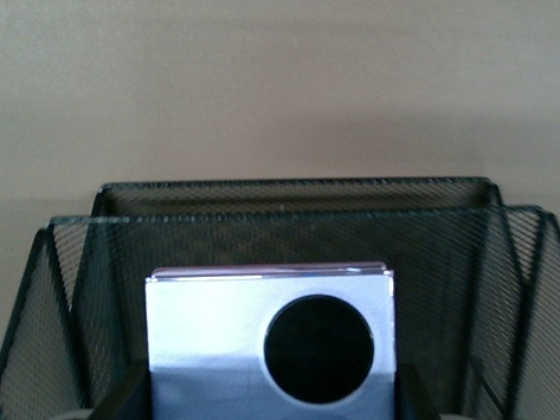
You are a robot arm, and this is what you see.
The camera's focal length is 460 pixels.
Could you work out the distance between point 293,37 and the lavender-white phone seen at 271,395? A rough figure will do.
Around 20 centimeters.
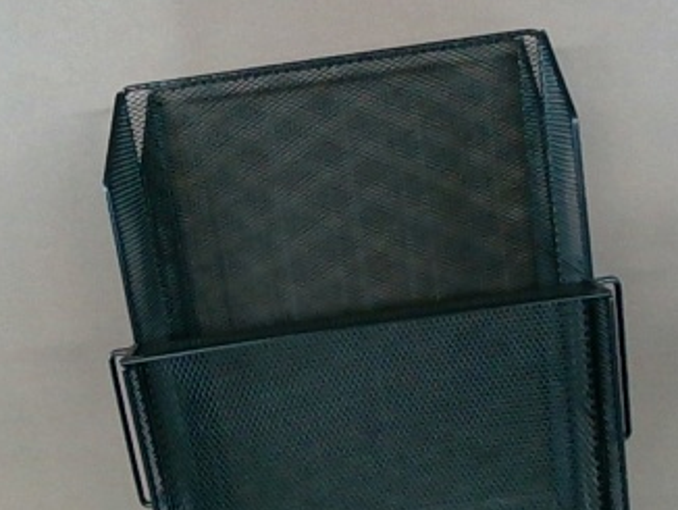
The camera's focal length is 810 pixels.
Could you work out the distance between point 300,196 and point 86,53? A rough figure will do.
Around 17 centimeters.
